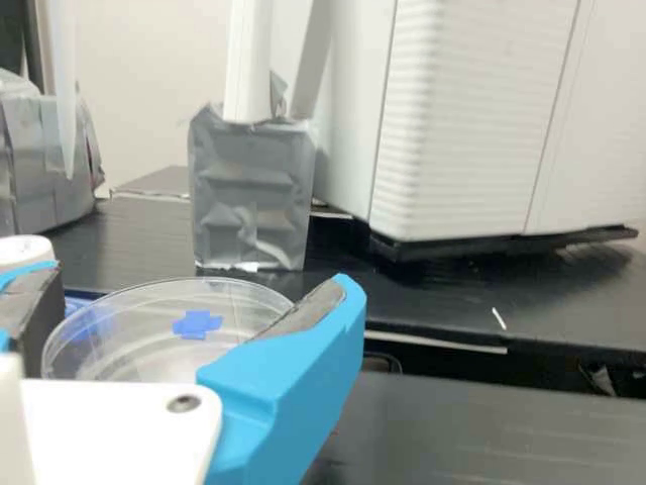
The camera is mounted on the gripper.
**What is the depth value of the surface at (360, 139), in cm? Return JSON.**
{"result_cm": 35.0}

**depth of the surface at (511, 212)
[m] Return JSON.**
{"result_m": 0.356}

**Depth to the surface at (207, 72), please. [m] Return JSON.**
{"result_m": 0.983}

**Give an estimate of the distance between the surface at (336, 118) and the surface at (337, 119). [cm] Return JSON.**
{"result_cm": 0.2}

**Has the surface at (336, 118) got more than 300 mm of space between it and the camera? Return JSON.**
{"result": true}

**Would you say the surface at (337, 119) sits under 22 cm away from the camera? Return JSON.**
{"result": false}

